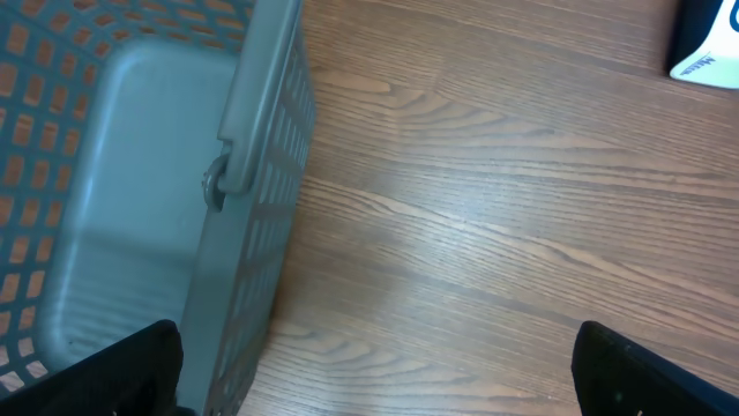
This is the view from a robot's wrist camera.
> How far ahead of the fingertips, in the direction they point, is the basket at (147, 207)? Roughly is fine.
301 mm
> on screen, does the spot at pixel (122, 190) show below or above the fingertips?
above
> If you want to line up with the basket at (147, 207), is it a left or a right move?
left
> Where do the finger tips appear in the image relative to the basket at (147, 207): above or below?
below
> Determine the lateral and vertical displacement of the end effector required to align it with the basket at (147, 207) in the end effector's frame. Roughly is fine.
249 mm left and 108 mm down
